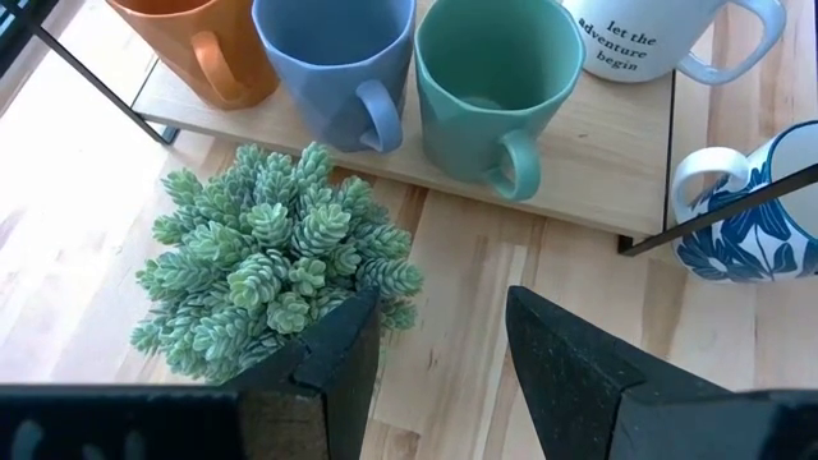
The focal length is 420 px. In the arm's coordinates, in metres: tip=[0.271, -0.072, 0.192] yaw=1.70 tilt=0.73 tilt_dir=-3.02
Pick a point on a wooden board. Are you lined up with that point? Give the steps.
Wooden board: pixel (601, 161)
Spot straight below the gripper: (424, 364)
Gap right in the picture ≈ 0.129 m
Gap up in the picture ≈ 0.138 m
Picture right, in the arm's axes = (cos(yaw), sin(yaw)) = (cos(1.70), sin(1.70)) = (-0.129, 0.992)
Picture up, in the arm's axes = (-sin(yaw), cos(yaw)) = (-0.992, -0.129)
Move = gap right * picture right + gap up * picture up = 0.129 * (-0.129, 0.992) + 0.138 * (-0.992, -0.129) = (-0.154, 0.110) m
Goal = tip + move = (0.271, -0.072) + (-0.154, 0.110) = (0.117, 0.038) m
Distance to move = sqrt((-0.154)^2 + 0.110^2) = 0.189 m
Lined up (within 0.02 m)? 0.189 >= 0.02, so no
